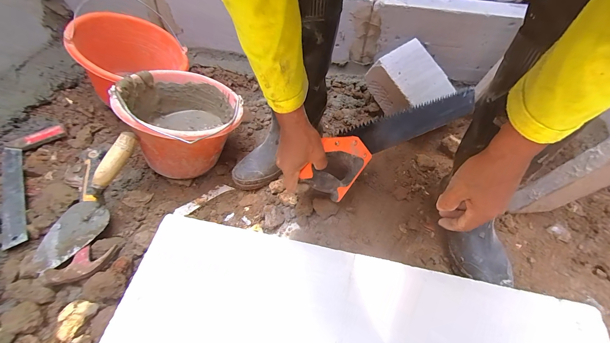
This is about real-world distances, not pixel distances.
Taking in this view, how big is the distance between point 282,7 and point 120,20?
650mm

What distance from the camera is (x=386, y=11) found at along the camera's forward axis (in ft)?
2.24

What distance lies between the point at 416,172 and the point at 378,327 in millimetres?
397

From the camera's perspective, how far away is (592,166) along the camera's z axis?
1.438ft

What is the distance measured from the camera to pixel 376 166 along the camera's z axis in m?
0.66

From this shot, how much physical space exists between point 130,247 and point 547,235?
0.82 m

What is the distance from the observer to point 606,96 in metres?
0.22

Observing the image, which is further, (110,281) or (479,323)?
(110,281)

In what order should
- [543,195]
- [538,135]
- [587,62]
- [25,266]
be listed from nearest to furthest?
[587,62], [538,135], [25,266], [543,195]

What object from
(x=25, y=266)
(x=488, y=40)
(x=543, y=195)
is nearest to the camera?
(x=25, y=266)

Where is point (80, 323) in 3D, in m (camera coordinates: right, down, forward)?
(-0.347, 0.235, 0.412)

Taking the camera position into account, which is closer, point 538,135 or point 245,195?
point 538,135

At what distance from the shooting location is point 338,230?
53.2cm

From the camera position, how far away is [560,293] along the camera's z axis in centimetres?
45.2

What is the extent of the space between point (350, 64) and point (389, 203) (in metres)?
0.45

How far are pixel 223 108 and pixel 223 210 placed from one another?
0.25 m

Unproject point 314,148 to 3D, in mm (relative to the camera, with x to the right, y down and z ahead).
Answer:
(16, -38, 431)

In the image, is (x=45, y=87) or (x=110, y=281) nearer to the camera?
(x=110, y=281)

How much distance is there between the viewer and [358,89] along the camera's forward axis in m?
0.80

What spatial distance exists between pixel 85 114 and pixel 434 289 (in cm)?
91.4

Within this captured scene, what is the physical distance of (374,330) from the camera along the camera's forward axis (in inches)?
12.85

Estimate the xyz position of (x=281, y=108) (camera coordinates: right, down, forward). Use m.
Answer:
(-0.035, -0.094, 0.395)

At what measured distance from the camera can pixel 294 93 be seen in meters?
0.38
